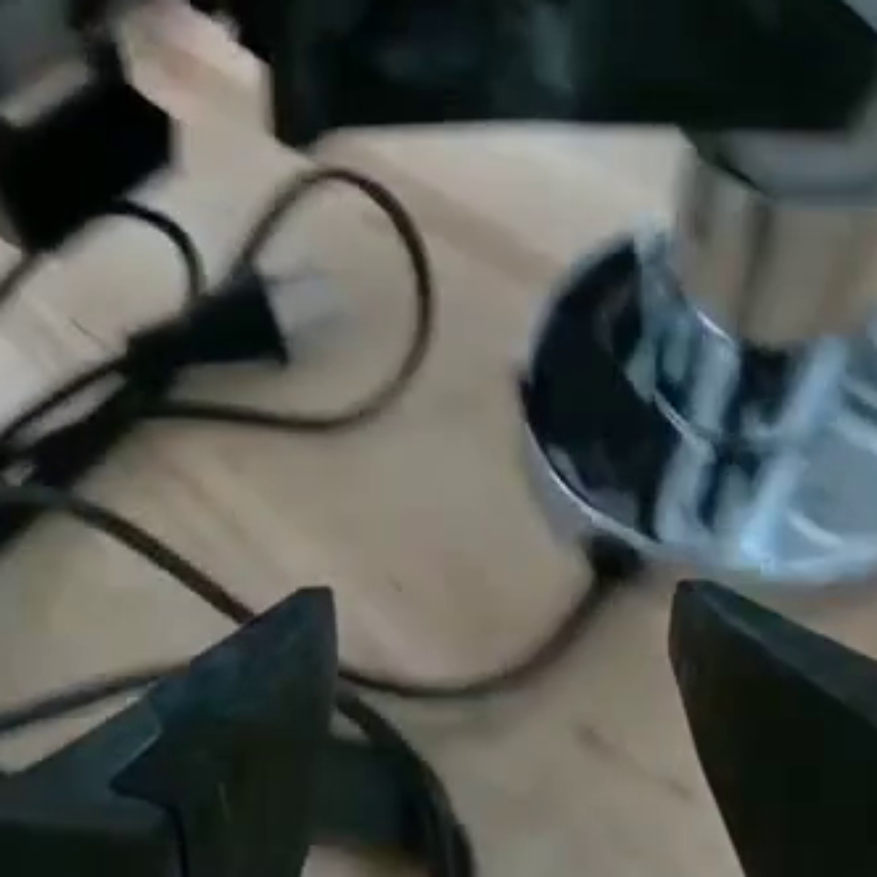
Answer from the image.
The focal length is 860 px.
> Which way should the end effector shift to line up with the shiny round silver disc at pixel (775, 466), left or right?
Right
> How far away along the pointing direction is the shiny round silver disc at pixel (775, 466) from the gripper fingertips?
6.5 centimeters
